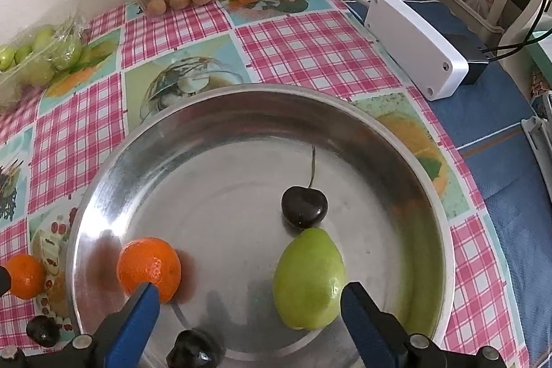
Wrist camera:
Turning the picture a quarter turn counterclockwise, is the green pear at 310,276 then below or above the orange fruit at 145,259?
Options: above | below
above
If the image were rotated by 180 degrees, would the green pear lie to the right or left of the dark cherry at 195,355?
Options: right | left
left
